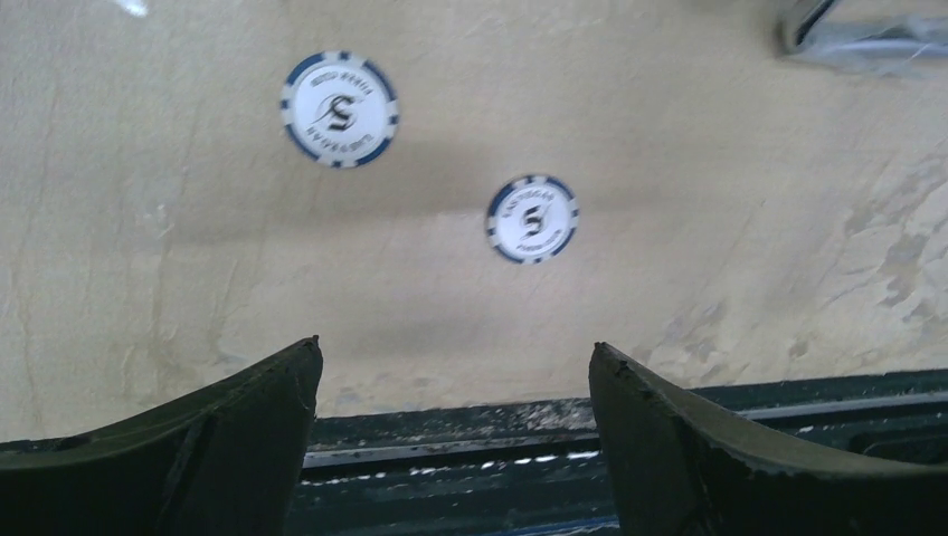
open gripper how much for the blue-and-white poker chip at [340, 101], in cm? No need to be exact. 4 cm.
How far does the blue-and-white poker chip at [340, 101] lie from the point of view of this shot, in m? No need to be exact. 0.17 m.
